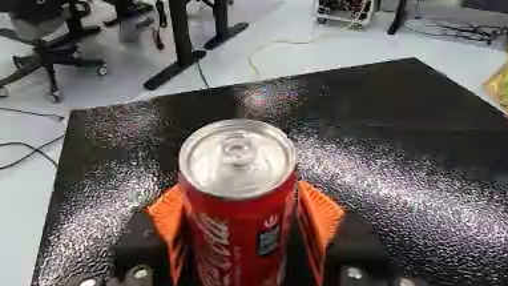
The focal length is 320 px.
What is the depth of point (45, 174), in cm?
138.0
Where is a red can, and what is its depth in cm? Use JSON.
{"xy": [236, 161], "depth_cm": 14.7}
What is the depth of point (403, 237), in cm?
23.9
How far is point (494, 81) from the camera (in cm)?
195.0
